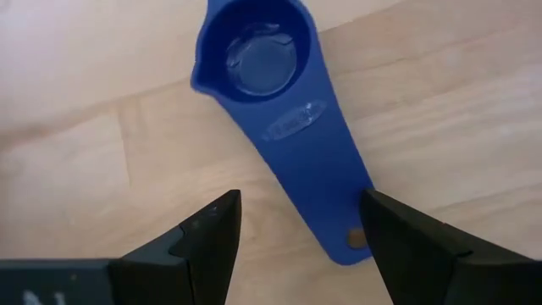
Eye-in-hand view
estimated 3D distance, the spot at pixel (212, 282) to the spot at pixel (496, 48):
6 inches
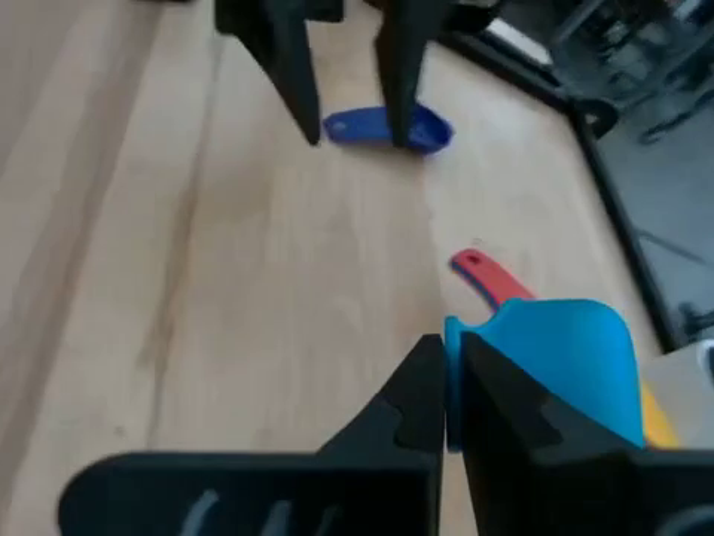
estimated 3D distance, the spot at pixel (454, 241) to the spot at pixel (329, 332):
6 inches
